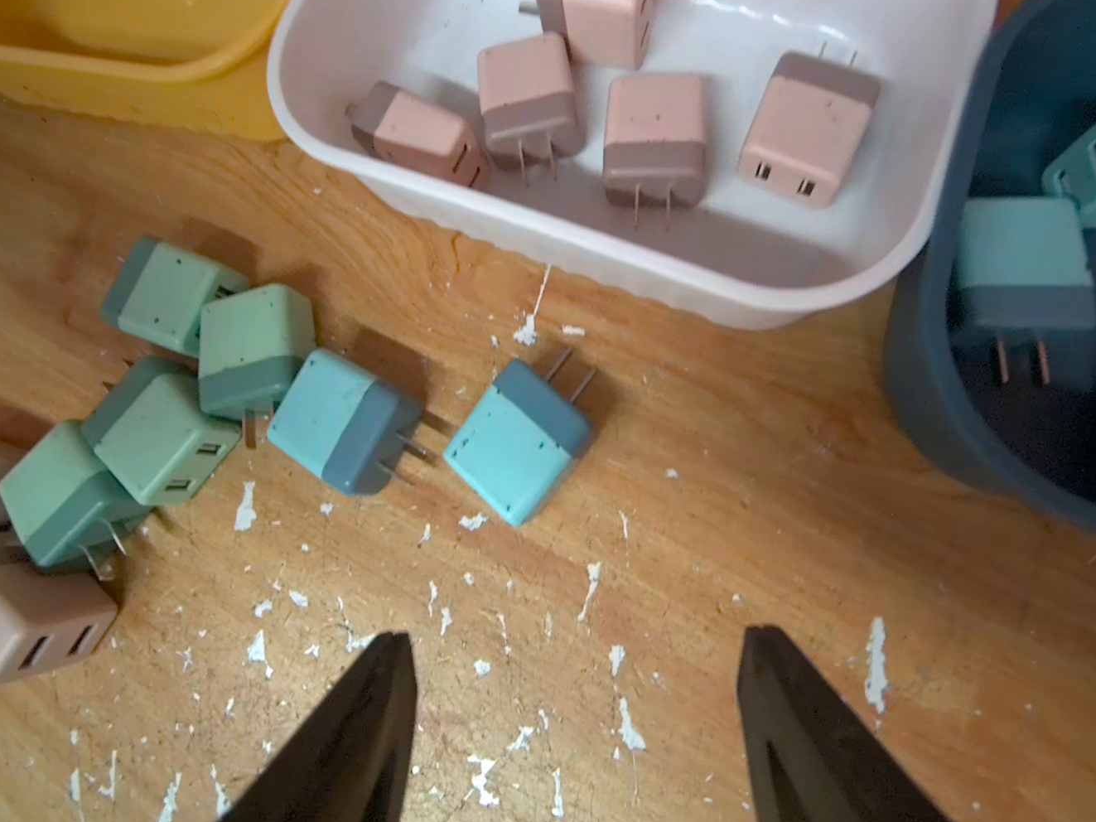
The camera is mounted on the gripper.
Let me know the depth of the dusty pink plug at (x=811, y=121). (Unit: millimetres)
It's 216 mm away.
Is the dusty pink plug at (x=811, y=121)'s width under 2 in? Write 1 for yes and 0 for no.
1
